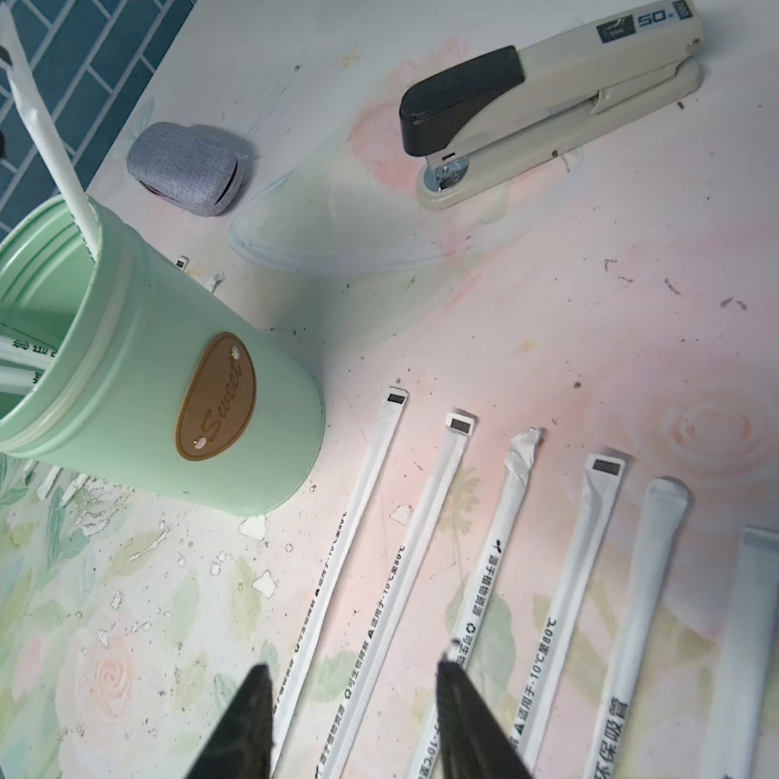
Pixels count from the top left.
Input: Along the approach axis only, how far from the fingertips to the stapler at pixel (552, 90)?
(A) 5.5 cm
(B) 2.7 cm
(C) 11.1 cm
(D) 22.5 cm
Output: D
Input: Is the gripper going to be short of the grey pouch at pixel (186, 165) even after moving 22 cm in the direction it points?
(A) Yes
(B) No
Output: A
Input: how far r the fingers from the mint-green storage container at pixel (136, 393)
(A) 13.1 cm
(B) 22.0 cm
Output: A
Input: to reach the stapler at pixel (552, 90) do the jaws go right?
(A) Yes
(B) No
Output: A
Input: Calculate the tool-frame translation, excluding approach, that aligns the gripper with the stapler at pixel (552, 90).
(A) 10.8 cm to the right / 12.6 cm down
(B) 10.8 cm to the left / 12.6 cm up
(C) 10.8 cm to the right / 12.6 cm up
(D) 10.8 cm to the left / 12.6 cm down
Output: C
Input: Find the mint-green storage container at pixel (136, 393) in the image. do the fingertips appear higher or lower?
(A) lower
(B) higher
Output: A
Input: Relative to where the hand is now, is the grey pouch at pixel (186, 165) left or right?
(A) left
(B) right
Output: A
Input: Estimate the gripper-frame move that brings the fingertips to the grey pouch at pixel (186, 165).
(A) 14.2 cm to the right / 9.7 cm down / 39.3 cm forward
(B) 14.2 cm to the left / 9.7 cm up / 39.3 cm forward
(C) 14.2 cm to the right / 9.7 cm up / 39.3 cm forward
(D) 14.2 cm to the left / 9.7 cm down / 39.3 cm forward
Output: B
